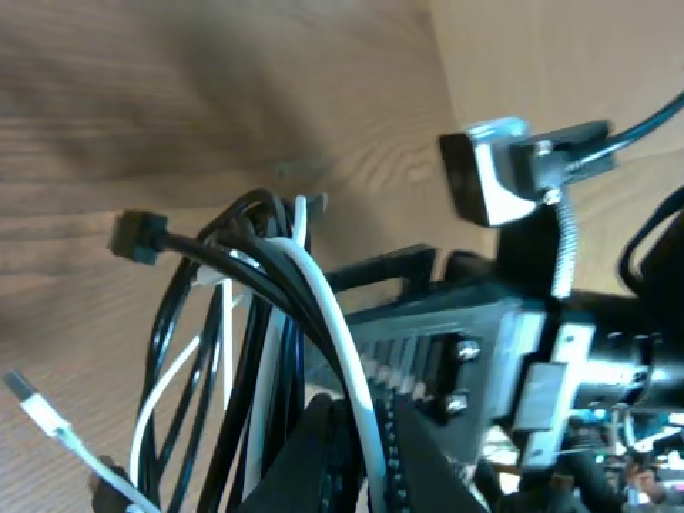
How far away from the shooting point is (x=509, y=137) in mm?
172

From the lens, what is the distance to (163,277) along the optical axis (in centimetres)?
31.5

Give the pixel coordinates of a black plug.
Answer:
(133, 234)

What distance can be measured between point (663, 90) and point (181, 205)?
742 mm

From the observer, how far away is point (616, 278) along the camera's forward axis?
2.588 feet

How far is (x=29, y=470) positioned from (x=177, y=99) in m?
0.251

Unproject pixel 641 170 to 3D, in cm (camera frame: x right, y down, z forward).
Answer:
(49.1, -14.1, 73.0)

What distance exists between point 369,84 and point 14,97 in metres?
0.428

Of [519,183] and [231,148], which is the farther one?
[231,148]

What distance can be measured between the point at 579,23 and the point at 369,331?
31.30 inches

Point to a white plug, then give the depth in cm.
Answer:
(40, 413), 23.7 cm

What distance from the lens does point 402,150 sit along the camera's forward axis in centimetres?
65.5

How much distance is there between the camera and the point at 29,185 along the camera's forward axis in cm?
25.6

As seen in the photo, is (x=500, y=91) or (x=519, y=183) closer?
(x=519, y=183)

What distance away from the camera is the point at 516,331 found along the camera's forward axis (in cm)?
15.6

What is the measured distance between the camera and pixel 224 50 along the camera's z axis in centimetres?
39.3

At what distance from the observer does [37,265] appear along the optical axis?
0.254 meters

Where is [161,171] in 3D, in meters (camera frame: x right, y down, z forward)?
(-0.124, -0.059, 0.326)

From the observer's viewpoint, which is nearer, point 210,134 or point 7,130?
point 7,130
